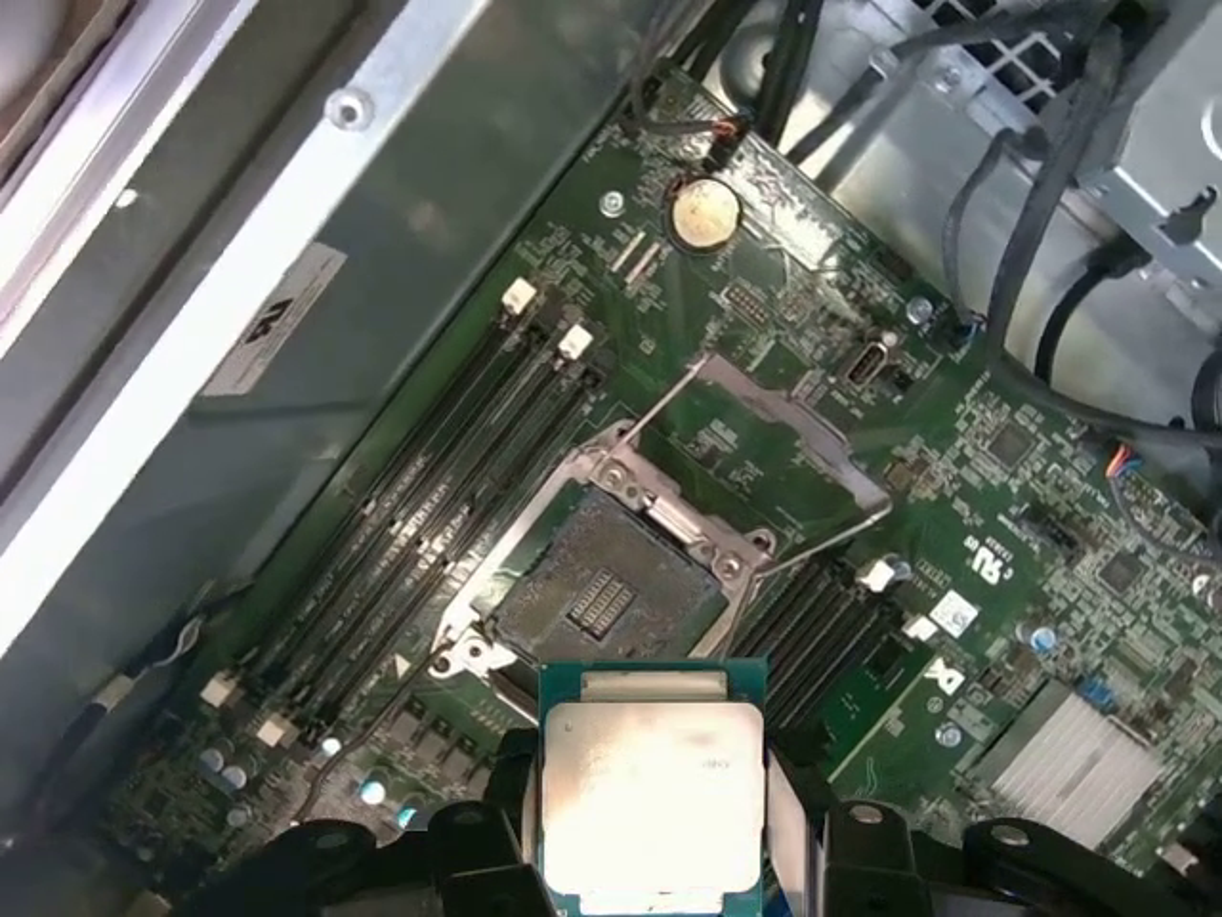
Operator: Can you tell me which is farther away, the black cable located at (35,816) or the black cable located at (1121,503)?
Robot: the black cable located at (1121,503)
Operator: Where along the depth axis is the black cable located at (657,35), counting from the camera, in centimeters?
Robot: about 21.5 centimeters
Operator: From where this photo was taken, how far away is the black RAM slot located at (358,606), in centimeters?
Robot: about 23.9 centimeters
